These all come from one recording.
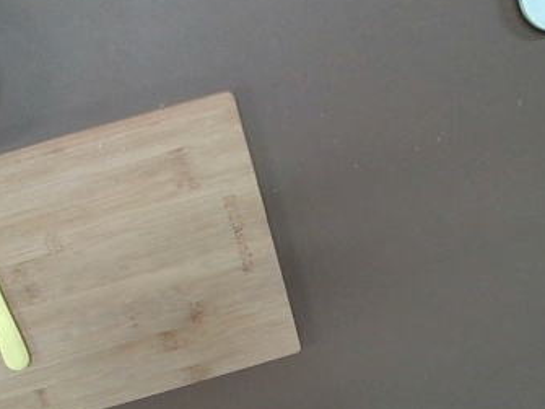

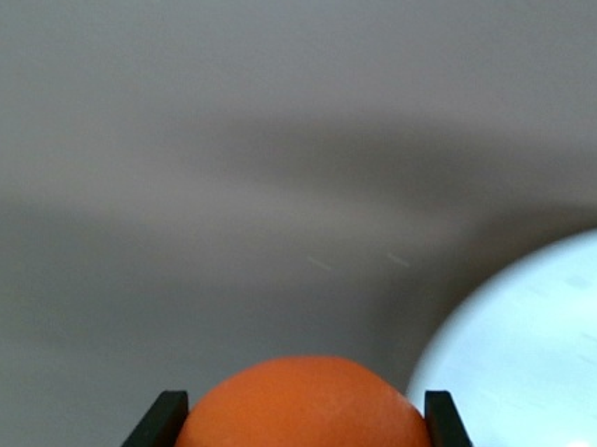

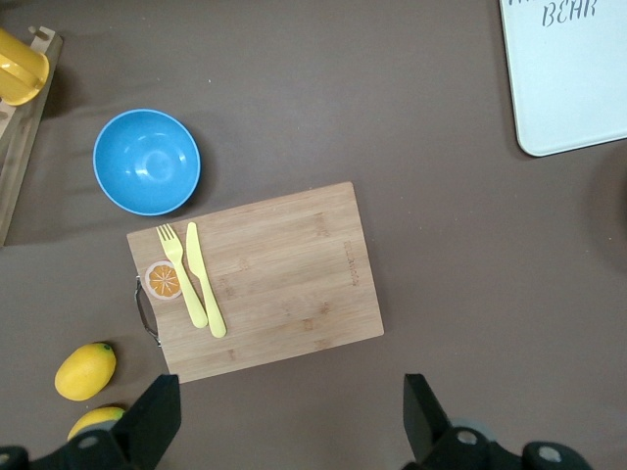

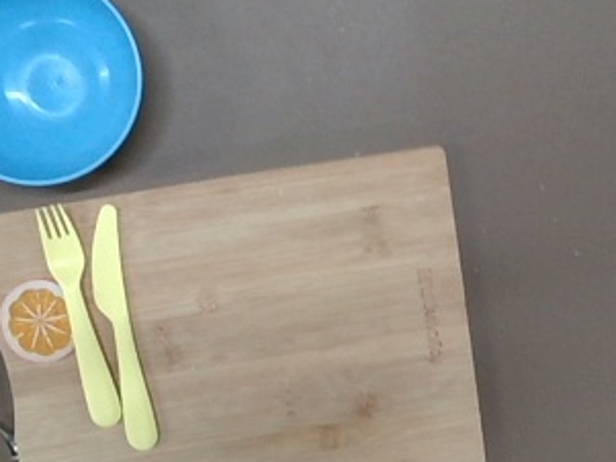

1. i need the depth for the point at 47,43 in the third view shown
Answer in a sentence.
That's 490 mm.
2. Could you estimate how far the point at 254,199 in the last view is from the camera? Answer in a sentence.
I'd estimate 550 mm.
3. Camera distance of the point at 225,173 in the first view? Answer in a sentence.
I'd estimate 530 mm.
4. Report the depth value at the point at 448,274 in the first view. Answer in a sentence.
I'd estimate 594 mm.
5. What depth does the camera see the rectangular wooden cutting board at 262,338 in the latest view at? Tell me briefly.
561 mm.
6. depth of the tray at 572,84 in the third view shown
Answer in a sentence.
It's roughly 554 mm from the lens.
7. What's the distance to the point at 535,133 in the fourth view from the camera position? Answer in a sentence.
The camera is 567 mm from the point at 535,133 in the fourth view.
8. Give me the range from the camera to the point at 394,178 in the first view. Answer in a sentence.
The depth is 569 mm.
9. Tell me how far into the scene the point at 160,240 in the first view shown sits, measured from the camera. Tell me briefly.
Roughly 530 mm.
